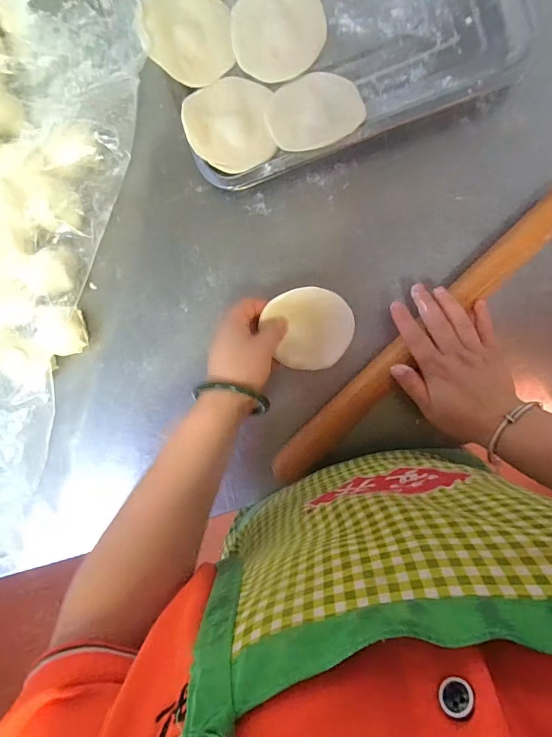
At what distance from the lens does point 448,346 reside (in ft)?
1.209

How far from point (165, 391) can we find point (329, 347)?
187 millimetres

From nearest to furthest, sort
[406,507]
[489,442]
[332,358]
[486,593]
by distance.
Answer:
[486,593], [406,507], [489,442], [332,358]

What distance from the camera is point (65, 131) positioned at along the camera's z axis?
377 mm

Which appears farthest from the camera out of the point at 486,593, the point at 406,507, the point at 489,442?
the point at 489,442

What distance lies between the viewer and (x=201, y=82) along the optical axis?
0.398 m

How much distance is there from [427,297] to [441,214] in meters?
0.098

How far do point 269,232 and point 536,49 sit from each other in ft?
0.994

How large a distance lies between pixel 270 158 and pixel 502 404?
0.320 meters

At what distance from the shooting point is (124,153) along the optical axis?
1.309 ft

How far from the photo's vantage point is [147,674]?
0.196m

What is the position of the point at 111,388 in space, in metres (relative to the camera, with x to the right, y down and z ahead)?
(-0.186, 0.022, 0.449)

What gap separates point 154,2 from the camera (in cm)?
38.9

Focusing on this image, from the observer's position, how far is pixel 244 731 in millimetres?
139

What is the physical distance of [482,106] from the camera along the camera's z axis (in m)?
0.403

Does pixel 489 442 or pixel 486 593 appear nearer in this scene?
pixel 486 593

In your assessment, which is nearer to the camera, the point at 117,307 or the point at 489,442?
the point at 489,442

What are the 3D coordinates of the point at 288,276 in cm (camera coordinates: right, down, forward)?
(1.4, -9.9, 42.9)

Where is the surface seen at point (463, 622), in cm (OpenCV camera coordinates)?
(6.7, 9.0, 14.2)

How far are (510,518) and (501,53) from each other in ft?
1.416

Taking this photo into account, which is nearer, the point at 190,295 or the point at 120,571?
the point at 120,571

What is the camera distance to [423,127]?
40.8cm

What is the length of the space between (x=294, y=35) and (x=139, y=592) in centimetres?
51.4
